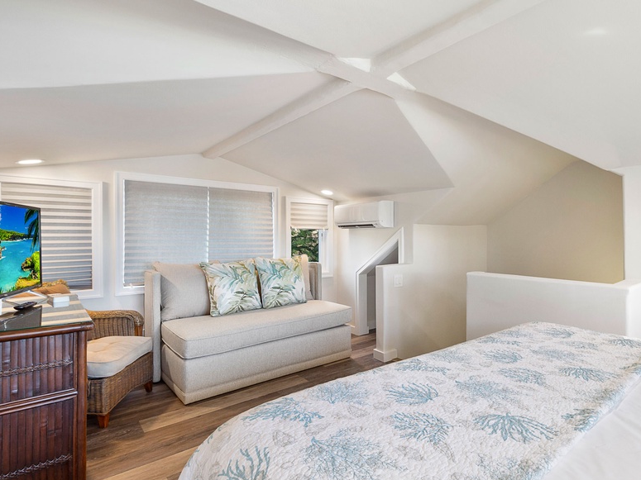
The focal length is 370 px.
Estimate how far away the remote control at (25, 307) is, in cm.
181.2
